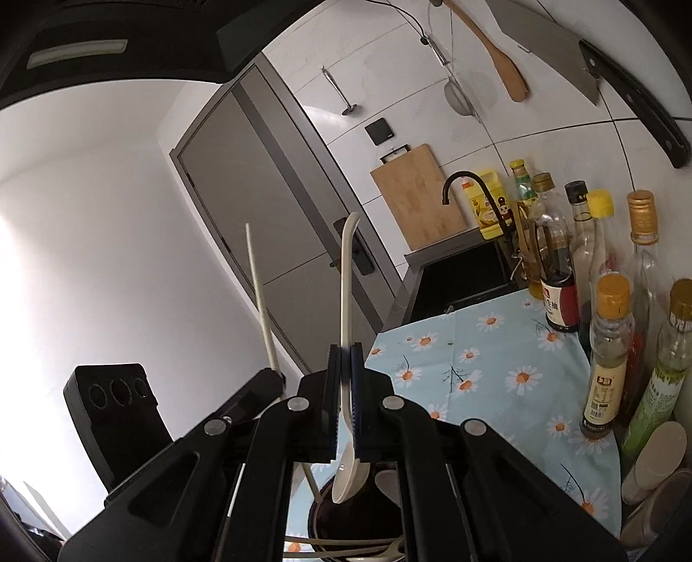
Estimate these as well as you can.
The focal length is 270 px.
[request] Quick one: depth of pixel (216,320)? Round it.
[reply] Roughly 142 cm.
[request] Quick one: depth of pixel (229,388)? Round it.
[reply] Roughly 134 cm.
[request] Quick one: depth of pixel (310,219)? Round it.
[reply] Roughly 123 cm.
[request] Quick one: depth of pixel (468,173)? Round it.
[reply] Roughly 72 cm.
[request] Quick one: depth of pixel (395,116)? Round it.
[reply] Roughly 85 cm.
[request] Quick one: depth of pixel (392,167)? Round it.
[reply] Roughly 94 cm.
